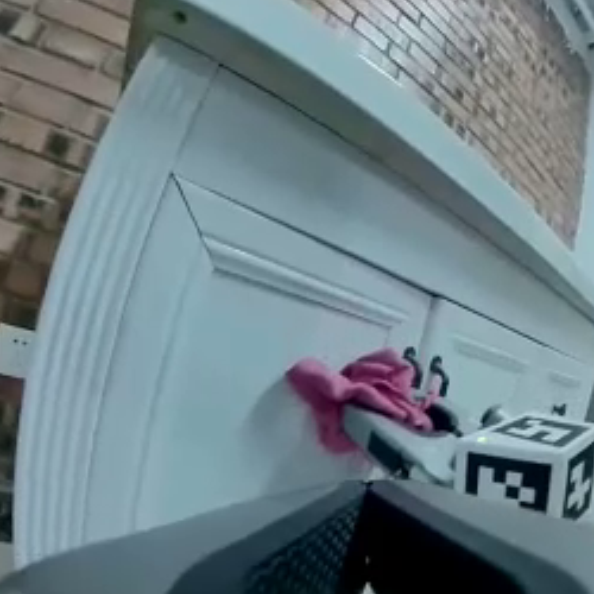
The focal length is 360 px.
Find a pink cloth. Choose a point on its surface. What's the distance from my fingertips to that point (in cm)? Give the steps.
Where the fingertips would meet: at (376, 458), depth ≈ 11.0 cm
Pink cloth: at (378, 381), depth ≈ 29.3 cm
Ahead = object depth - fingertip depth = 29.3 - 11.0 = 18.3 cm
Right of the fingertips ≈ 1.5 cm
Down from the fingertips ≈ 2.0 cm
Straight-line distance = sqrt(ahead^2 + right^2 + down^2) = sqrt(18.3^2 + 1.5^2 + 2.0^2) = 18.5 cm
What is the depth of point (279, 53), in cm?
21.1
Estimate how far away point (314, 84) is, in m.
0.24
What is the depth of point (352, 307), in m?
0.33
